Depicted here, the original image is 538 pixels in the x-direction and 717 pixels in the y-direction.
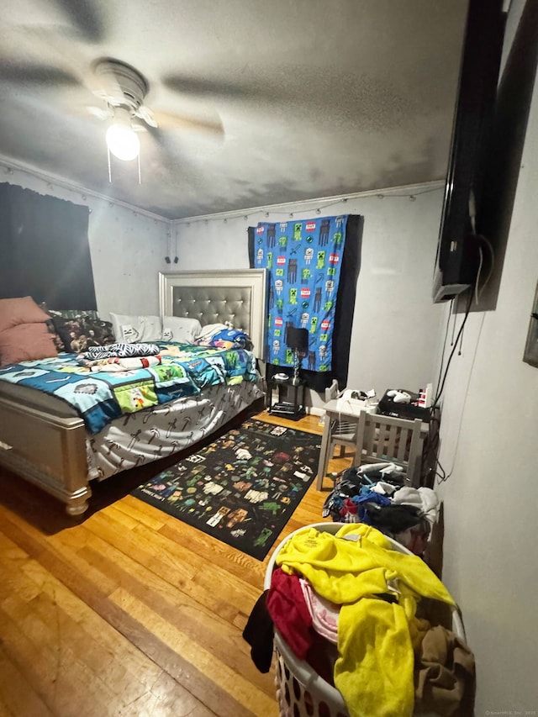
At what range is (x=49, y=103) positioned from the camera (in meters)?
1.71

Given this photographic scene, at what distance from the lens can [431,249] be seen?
2588 mm

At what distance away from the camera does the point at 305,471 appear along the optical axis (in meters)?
2.15

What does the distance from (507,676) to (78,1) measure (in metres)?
2.26

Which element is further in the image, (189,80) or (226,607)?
(189,80)

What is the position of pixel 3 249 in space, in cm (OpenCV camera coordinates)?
(-236, -97, 252)

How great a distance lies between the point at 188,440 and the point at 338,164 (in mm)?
2509

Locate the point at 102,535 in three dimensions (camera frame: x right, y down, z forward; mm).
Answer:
(-879, 935, 1500)

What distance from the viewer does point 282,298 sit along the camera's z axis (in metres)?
3.24

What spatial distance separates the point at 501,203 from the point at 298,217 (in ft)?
8.54

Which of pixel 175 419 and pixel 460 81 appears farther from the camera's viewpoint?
pixel 175 419

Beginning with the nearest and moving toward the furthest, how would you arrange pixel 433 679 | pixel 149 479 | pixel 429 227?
pixel 433 679 < pixel 149 479 < pixel 429 227

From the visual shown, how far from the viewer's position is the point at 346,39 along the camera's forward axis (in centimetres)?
120

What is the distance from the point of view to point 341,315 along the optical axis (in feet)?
9.96

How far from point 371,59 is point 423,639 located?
208 cm

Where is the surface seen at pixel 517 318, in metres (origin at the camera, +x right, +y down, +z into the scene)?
(0.53, -0.09, 0.61)

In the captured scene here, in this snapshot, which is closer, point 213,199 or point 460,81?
point 460,81

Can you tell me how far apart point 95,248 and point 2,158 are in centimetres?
95

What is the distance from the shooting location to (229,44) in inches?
49.3

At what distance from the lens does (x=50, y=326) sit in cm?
254

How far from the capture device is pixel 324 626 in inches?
25.4

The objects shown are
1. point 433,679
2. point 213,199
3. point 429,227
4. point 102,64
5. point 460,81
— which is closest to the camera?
point 433,679

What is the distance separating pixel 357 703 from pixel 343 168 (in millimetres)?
2856
